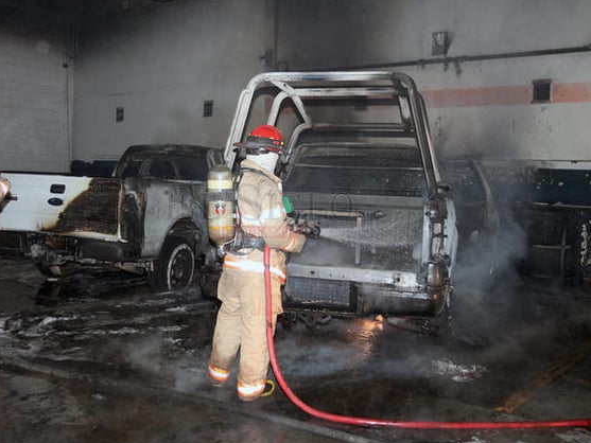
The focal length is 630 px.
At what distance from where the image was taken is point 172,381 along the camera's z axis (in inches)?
171

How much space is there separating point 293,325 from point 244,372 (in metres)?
2.06

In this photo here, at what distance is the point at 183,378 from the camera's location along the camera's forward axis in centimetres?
439

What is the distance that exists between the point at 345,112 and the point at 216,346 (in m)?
8.74

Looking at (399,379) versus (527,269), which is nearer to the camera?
(399,379)

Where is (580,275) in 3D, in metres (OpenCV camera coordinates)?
(3.93, 0.74, 8.91)

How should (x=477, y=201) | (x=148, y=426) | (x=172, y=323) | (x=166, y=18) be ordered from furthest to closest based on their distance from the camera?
(x=166, y=18)
(x=477, y=201)
(x=172, y=323)
(x=148, y=426)

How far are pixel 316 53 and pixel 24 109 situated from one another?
26.0 ft

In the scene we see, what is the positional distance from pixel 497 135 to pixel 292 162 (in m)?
5.62

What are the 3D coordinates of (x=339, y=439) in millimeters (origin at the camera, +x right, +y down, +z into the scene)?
(239, 1211, 3518)

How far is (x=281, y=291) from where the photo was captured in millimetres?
4935

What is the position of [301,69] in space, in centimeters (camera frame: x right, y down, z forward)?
(12, -304, 1245)

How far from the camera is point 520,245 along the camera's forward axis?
8828 mm

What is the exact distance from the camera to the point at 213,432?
356 cm

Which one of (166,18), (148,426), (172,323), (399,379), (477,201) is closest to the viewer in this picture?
(148,426)

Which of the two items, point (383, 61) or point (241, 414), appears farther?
point (383, 61)

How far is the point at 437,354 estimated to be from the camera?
17.3ft

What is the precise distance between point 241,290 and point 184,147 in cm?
419

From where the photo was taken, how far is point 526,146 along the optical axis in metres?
10.4

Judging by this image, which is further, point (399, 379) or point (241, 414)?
point (399, 379)

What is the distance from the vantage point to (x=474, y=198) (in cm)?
724

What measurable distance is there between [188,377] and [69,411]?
90 cm

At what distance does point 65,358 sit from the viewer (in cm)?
476
